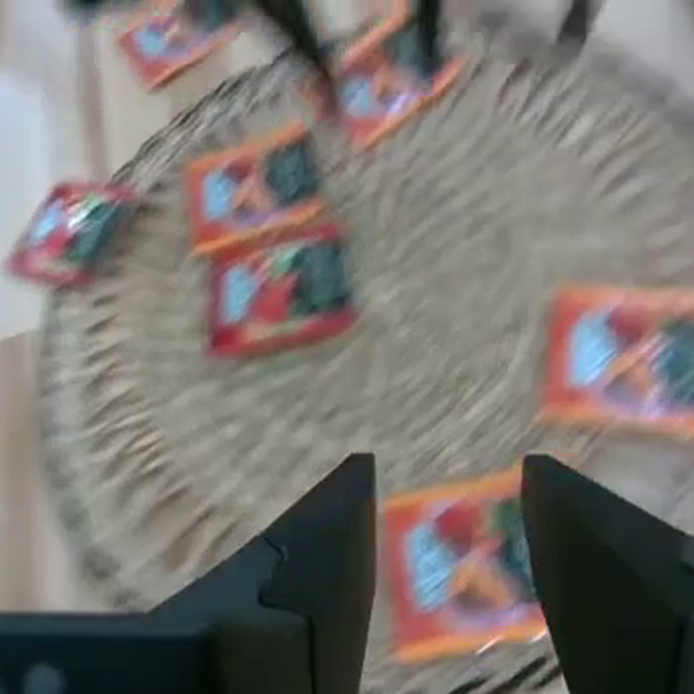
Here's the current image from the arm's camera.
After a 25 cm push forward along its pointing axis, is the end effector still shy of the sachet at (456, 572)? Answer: No.
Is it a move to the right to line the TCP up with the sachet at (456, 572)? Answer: Yes.
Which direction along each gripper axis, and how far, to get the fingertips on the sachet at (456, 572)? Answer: 1.6 cm to the right; 11.2 cm down; 11.7 cm forward.
